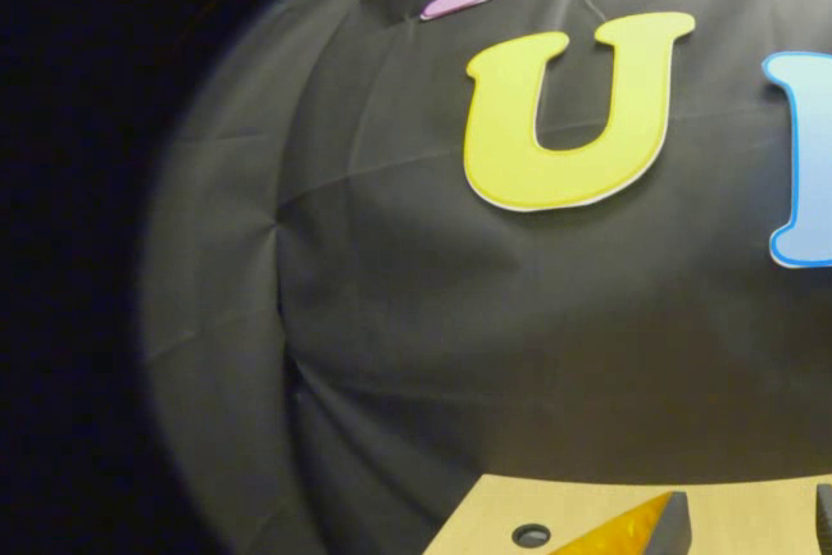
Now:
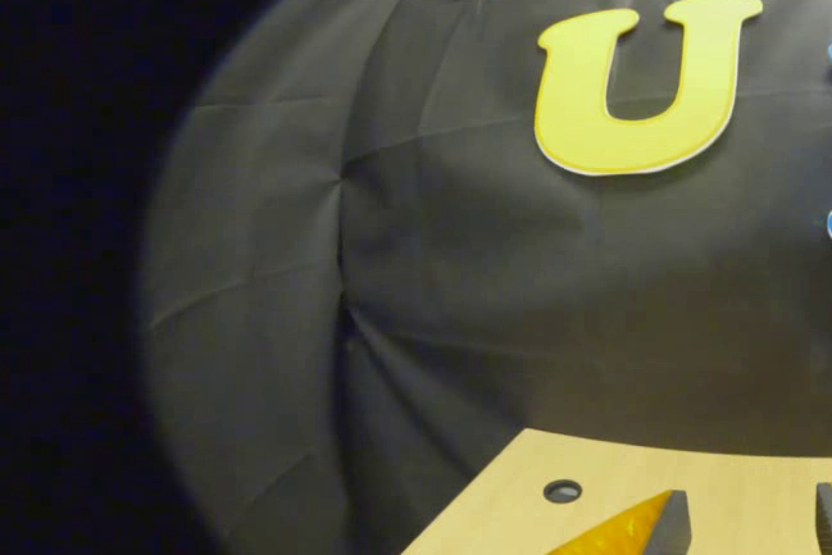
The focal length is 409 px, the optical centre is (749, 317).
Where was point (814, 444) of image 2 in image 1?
[776, 467]
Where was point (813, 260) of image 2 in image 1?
[757, 284]
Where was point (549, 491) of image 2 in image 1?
[518, 536]
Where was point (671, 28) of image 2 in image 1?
[601, 51]
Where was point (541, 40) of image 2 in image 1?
[469, 68]
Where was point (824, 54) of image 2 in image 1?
[758, 71]
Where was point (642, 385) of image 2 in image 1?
[596, 423]
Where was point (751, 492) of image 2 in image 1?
[722, 520]
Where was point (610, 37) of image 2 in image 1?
[539, 63]
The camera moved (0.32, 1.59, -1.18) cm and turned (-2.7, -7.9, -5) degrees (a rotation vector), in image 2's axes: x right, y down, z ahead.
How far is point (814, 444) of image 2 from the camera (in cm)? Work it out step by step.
In image 1: (776, 467)
Lens distortion: too large to triangulate
Estimated depth ~ 61.0 cm
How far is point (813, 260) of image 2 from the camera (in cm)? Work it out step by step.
In image 1: (757, 284)
Lens distortion: too large to triangulate
Estimated depth ~ 53.5 cm
